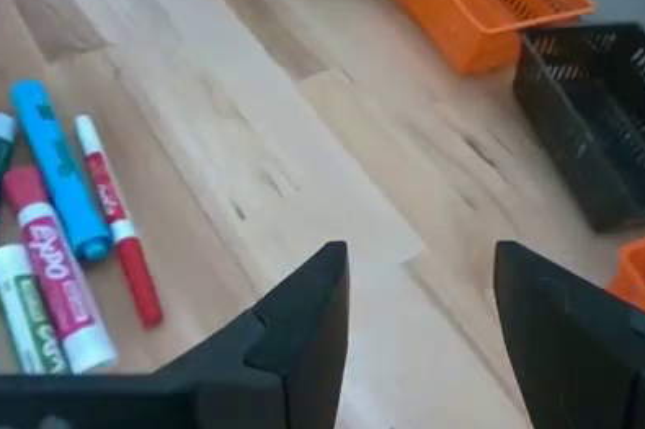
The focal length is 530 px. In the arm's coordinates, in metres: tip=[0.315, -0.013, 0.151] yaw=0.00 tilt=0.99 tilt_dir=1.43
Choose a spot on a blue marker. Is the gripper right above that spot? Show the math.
Blue marker: at (87, 232)
Spot straight below the gripper: (317, 414)
Gap right in the image ≈ -0.120 m
Gap up in the image ≈ 0.075 m
Image right, in the arm's axes = (cos(yaw), sin(yaw)) = (cos(0.00), sin(0.00)) = (1.000, 0.000)
Image up, in the arm's axes = (-sin(yaw), cos(yaw)) = (0.000, 1.000)
Move = gap right × image right + gap up × image up = -0.120 × (1.000, 0.000) + 0.075 × (0.000, 1.000) = (-0.120, 0.075) m
Target = tip + move = (0.315, -0.013) + (-0.120, 0.075) = (0.195, 0.062) m
Distance to move = √((-0.120)² + 0.075²) = 0.142 m
Lined up (within 0.02 m)? 0.142 ≥ 0.02, so no
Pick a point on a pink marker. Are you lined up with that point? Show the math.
Pink marker: at (84, 336)
Spot straight below the gripper: (317, 414)
Gap right in the image ≈ -0.106 m
Gap up in the image ≈ 0.024 m
Image right, in the arm's axes = (cos(yaw), sin(yaw)) = (cos(0.00), sin(0.00)) = (1.000, 0.000)
Image up, in the arm's axes = (-sin(yaw), cos(yaw)) = (0.000, 1.000)
Move = gap right × image right + gap up × image up = -0.106 × (1.000, 0.000) + 0.024 × (0.000, 1.000) = (-0.106, 0.024) m
Target = tip + move = (0.315, -0.013) + (-0.106, 0.024) = (0.209, 0.011) m
Distance to move = √((-0.106)² + 0.024²) = 0.109 m
Lined up (within 0.02 m)? 0.109 ≥ 0.02, so no
